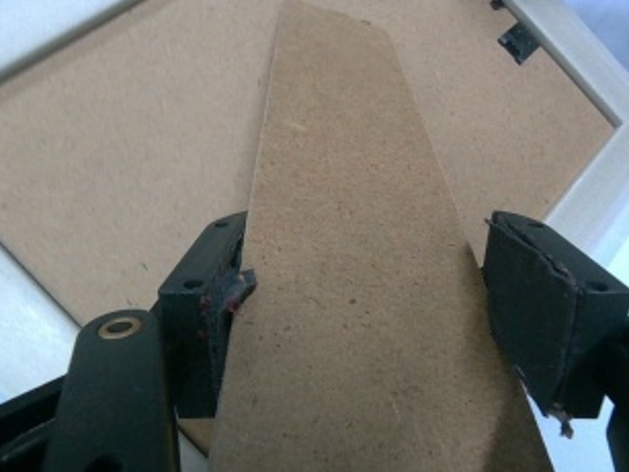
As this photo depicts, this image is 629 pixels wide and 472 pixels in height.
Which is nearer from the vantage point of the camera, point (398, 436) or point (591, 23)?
point (398, 436)

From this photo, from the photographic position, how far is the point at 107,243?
0.138 metres

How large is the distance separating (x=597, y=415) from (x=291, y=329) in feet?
0.177

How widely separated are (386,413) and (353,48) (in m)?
0.142

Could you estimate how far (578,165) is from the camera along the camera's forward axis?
19.0 cm

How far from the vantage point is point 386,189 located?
112mm

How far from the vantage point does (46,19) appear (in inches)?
6.35

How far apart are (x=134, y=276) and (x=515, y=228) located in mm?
106

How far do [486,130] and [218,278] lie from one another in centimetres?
14.4

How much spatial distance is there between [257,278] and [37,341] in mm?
87

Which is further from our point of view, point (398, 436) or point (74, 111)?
point (74, 111)

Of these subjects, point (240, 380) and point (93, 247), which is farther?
point (93, 247)

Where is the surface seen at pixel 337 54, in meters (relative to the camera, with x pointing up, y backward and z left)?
(0.068, -0.167, -0.009)

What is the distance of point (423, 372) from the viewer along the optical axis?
79 millimetres

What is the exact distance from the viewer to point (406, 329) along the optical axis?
8.4 cm

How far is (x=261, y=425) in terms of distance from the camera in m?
0.068

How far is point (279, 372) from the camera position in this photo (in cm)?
7.5

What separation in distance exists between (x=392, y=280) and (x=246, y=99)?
0.337 feet

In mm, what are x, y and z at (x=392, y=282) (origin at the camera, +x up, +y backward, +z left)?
(-10, -91, -16)

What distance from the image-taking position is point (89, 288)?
138 millimetres

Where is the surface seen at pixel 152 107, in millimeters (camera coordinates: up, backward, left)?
(46, -162, 58)

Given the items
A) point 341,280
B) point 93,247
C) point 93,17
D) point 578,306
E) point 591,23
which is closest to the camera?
point 578,306

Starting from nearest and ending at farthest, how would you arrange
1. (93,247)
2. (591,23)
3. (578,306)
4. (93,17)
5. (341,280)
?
(578,306), (341,280), (93,247), (93,17), (591,23)
